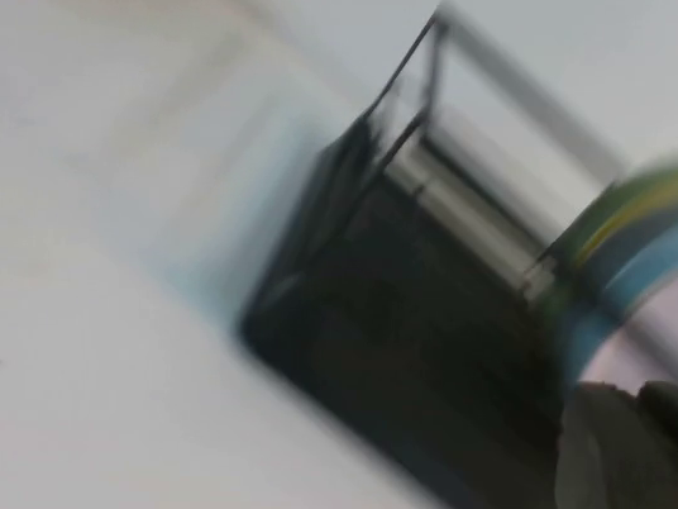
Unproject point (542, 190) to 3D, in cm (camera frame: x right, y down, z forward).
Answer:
(19.7, -6.2, 75.2)

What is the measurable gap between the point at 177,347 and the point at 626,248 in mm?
276

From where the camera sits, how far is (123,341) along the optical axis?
0.319 meters

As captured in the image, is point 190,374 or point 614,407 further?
point 190,374

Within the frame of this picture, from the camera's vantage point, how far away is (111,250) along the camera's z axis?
361 mm

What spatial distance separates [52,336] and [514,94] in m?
0.530

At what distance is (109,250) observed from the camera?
0.359m

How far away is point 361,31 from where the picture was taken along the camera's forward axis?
71.9 cm

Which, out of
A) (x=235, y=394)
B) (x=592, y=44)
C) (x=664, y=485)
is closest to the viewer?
(x=664, y=485)

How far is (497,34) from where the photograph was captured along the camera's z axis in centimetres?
70.0

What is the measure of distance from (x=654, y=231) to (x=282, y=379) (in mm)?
245

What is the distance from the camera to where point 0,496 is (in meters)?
0.231

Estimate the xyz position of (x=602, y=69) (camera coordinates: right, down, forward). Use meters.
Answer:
(0.236, -0.166, 0.698)

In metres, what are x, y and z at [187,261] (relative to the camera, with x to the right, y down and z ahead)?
(-0.078, 0.004, 0.395)

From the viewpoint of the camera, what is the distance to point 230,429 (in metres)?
0.322

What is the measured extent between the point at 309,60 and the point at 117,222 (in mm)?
399

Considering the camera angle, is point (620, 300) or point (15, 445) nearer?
point (15, 445)

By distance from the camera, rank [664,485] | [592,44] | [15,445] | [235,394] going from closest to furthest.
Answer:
[664,485] → [15,445] → [235,394] → [592,44]

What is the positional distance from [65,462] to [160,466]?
3.7 centimetres

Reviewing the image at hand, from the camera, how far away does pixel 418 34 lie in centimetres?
71.2

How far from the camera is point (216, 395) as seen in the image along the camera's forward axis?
33.3cm

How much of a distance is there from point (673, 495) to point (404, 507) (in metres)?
0.293

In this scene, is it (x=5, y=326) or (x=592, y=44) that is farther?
(x=592, y=44)
